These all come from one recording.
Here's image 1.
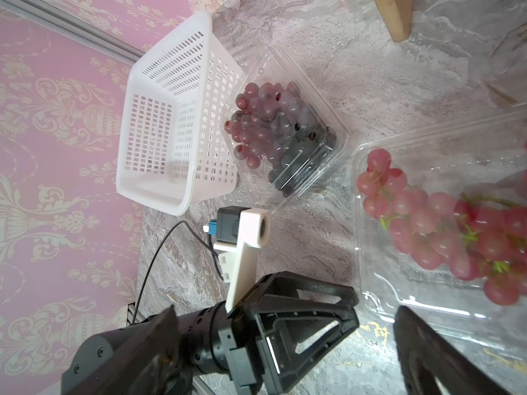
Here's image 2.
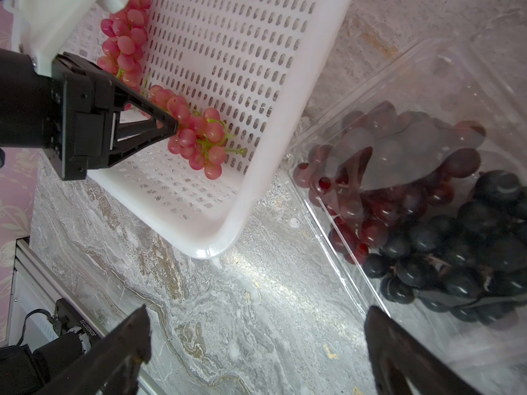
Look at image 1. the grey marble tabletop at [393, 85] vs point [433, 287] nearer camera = point [433, 287]
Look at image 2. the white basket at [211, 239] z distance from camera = 151 millimetres
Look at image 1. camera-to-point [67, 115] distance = 636 millimetres
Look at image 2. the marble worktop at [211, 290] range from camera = 286 millimetres
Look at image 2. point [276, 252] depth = 247 millimetres
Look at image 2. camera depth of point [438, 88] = 184 millimetres
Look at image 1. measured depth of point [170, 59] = 421 millimetres
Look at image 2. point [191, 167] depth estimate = 250 millimetres
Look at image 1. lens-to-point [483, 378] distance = 57 millimetres
